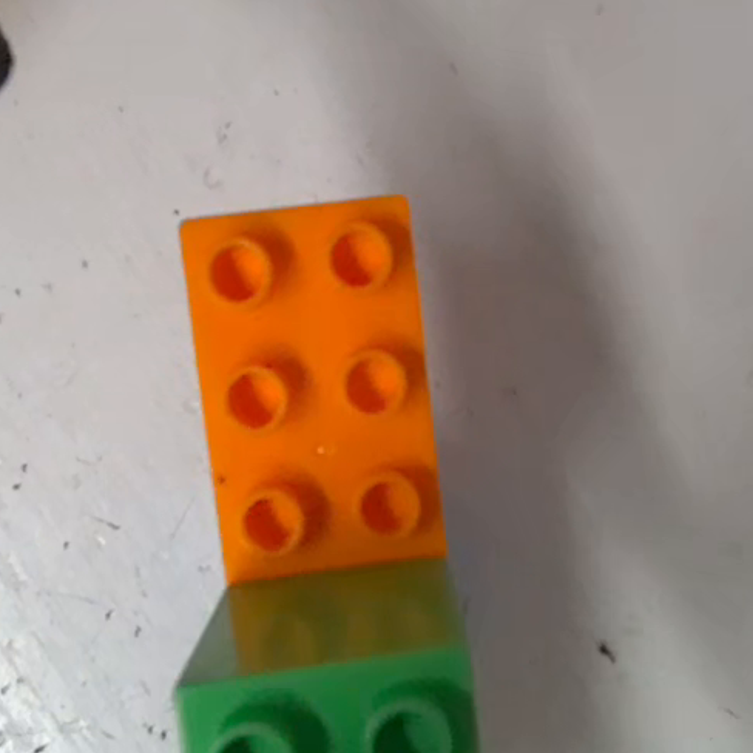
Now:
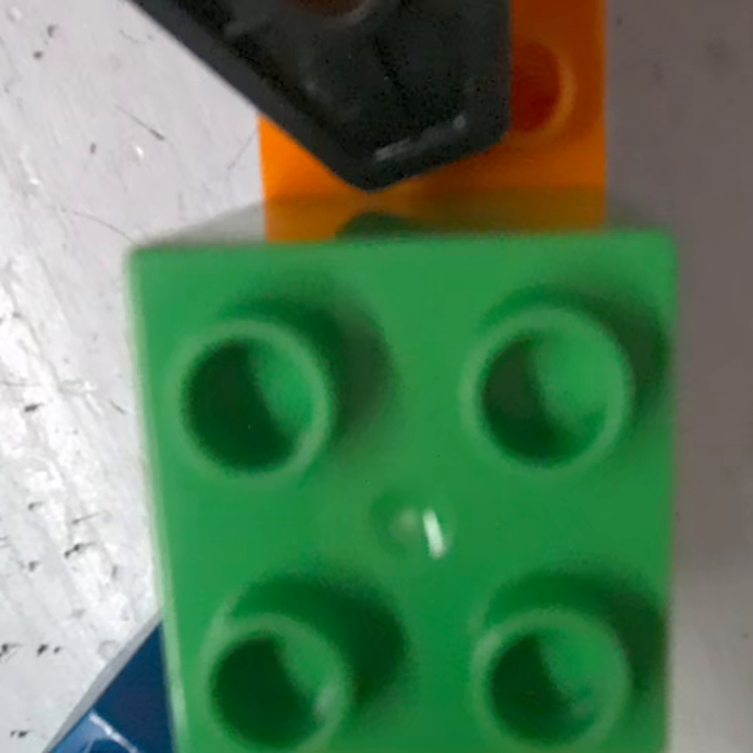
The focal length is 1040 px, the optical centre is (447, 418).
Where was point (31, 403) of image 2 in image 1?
[38, 746]
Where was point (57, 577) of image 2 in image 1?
out of view
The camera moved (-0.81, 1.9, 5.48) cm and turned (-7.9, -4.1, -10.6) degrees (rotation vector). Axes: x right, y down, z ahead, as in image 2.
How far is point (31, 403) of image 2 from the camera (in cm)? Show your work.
In image 1: (38, 746)
Lens distortion: small, but non-square pixels can throw off triangulation
Depth ~ 16.3 cm
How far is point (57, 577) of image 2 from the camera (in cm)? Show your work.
In image 1: out of view, so can't triangulate
Depth ~ 16.9 cm
